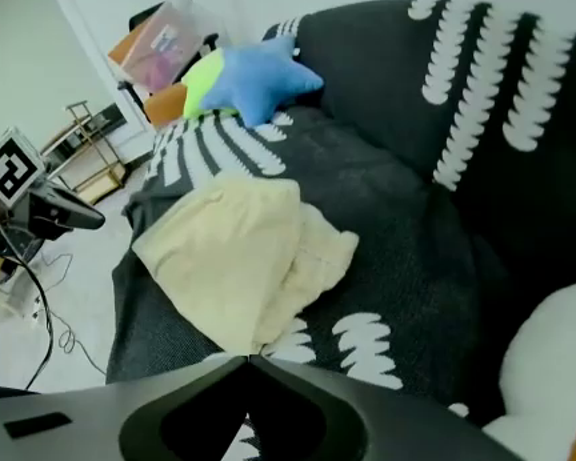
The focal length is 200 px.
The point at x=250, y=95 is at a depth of 49.3 centimeters.
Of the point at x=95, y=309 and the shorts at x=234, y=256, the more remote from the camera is the point at x=95, y=309.
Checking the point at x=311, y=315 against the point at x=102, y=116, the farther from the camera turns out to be the point at x=102, y=116.
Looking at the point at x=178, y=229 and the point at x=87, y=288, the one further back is the point at x=87, y=288.
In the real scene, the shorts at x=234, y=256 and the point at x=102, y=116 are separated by 205.4 centimeters, point to point.
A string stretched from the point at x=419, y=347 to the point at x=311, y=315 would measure 10.1 centimeters.
